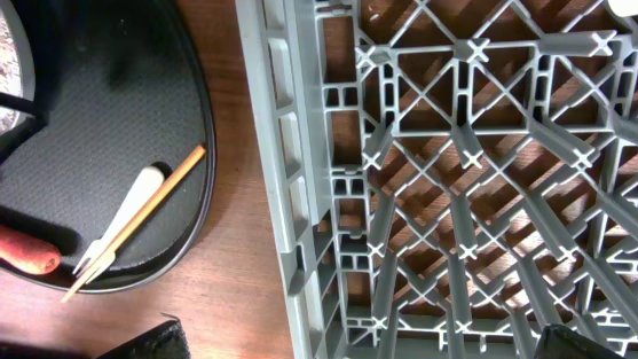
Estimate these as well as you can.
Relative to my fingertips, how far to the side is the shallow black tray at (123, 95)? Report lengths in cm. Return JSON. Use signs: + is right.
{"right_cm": -20.1}
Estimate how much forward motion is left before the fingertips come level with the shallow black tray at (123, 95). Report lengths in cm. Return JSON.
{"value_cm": 24.2}
